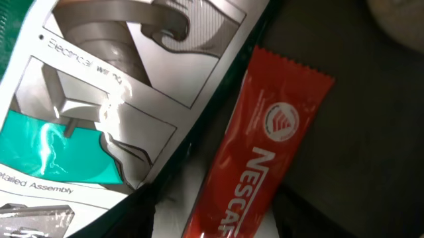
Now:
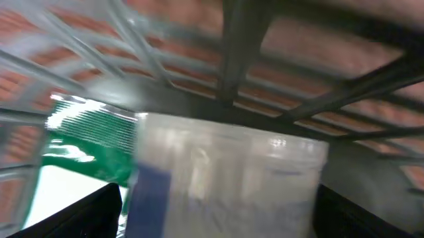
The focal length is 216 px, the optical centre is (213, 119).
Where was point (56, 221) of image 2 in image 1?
on the gripper
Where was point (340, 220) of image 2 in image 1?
on the gripper
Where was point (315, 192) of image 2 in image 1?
on the gripper
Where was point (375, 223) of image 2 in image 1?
on the gripper
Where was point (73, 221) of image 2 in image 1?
on the gripper
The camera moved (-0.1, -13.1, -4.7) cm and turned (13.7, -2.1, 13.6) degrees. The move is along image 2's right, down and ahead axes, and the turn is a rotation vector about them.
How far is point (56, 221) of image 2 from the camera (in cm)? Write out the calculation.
Match in image 1: it moves with the camera, so can't triangulate
Depth by eye: about 6.1 cm
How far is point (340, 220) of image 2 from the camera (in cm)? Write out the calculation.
Match in image 1: it moves with the camera, so can't triangulate
Depth by eye: about 7.2 cm
